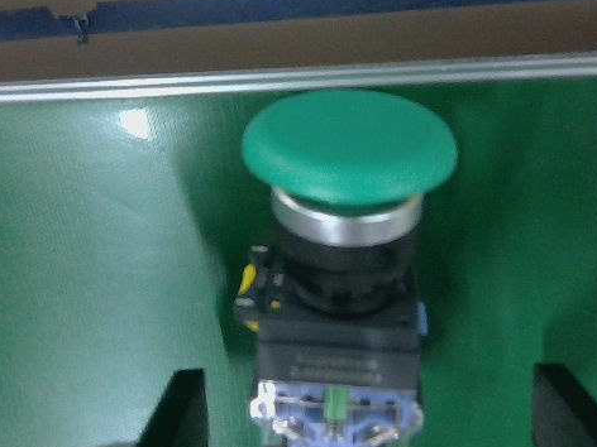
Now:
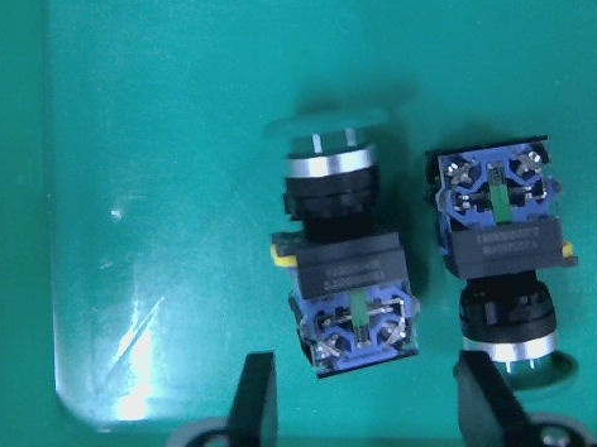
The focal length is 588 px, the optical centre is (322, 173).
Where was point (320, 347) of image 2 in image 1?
moved
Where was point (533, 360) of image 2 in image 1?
out of view
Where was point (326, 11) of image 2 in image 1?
out of view
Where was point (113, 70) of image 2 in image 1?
out of view
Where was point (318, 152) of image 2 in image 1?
moved
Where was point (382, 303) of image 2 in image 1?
moved
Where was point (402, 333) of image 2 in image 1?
moved
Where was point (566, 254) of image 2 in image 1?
out of view
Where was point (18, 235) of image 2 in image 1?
out of view
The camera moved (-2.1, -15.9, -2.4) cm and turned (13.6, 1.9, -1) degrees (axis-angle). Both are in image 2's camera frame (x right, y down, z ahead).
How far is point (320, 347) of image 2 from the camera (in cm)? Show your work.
Same point in image 1: it moved, so can't triangulate
Depth by eye: about 17.4 cm
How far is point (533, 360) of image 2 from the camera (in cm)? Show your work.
Same point in image 1: out of view, so can't triangulate
Depth by eye: about 17.9 cm
